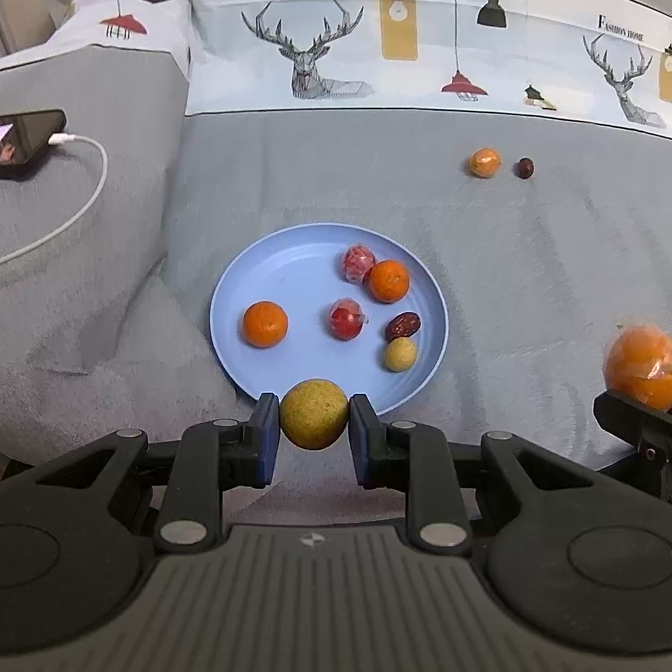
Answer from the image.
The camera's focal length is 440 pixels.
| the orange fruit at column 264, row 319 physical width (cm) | 3.7 |
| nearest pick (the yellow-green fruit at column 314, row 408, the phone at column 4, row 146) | yellow-green fruit |
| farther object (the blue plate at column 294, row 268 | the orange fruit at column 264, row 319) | blue plate |
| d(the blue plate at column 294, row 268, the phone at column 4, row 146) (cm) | 28.3 |
